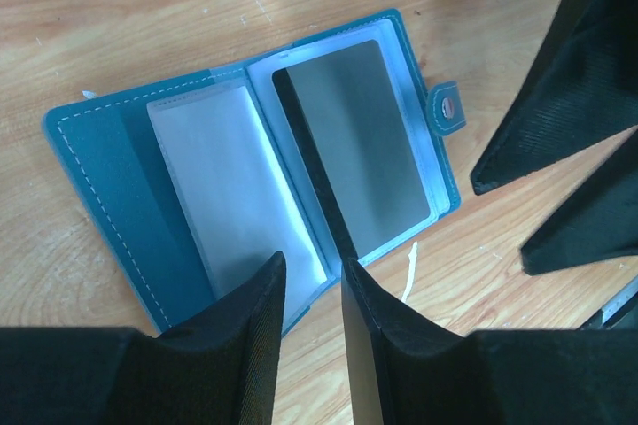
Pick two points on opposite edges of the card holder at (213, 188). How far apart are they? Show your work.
Real size ≈ 15.5 cm
Opposite edges: (105, 238), (441, 140)
Size in pixels = sqrt((441 - 105)^2 + (238 - 140)^2) = 350 px
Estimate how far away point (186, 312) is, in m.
0.14
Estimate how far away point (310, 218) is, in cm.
15.9
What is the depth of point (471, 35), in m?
0.20
